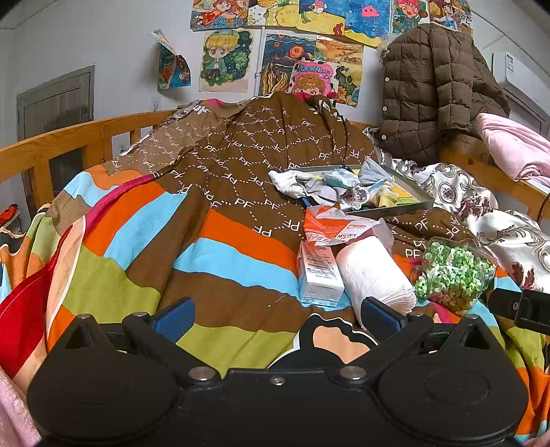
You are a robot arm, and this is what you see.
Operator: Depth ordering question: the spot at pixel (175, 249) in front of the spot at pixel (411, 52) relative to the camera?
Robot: yes
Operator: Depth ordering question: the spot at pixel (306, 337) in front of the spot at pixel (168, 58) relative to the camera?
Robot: yes
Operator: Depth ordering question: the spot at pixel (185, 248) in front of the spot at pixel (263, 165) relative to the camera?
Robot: yes
